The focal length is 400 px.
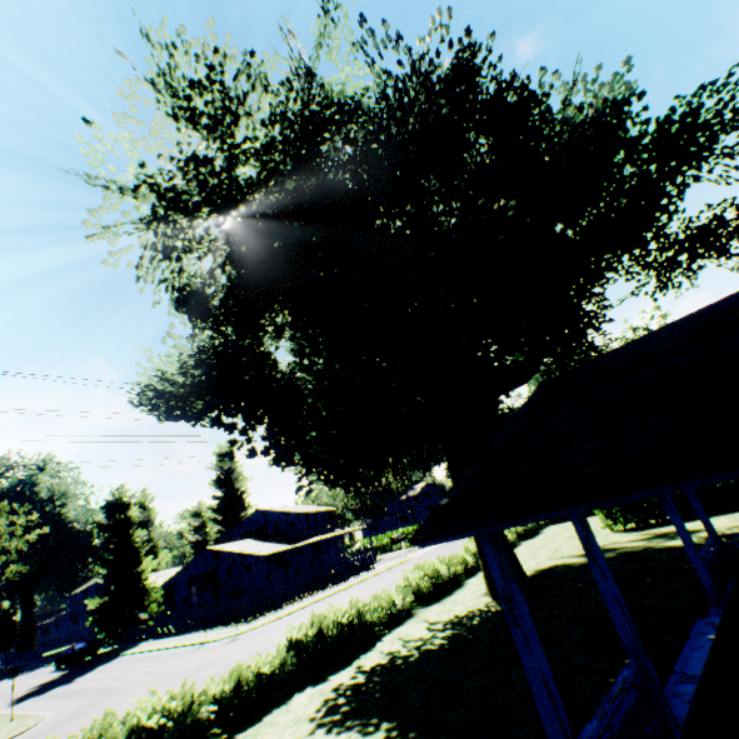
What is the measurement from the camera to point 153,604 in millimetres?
41129

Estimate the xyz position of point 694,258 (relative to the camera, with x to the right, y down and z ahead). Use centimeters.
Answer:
(1329, -454, 1629)

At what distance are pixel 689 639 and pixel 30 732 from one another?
2453cm

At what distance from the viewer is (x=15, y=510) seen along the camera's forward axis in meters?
58.9

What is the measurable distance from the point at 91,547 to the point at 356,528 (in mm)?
45458

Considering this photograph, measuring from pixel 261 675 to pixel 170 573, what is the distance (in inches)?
2328

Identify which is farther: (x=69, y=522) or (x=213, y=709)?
(x=69, y=522)

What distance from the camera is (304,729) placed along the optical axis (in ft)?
30.8

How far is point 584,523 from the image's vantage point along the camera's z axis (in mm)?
6268

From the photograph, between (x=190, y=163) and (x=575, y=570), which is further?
(x=575, y=570)

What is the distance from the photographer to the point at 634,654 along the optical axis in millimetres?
5654

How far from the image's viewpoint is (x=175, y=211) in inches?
498

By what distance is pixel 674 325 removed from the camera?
7.35 meters

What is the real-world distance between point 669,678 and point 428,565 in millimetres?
14502

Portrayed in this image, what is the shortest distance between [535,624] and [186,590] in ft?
134

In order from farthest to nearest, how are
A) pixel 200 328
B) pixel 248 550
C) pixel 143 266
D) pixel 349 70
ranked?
pixel 248 550, pixel 349 70, pixel 200 328, pixel 143 266

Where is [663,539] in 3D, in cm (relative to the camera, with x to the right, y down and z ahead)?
(1283, 745, 1726)

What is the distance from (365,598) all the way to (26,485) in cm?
6350

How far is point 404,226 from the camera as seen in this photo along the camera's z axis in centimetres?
1566

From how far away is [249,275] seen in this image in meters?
12.5

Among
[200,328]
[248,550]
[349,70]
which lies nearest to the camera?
[200,328]

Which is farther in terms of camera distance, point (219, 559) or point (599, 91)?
point (219, 559)

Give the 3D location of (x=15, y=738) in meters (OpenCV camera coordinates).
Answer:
(-14.62, 15.24, 16.48)
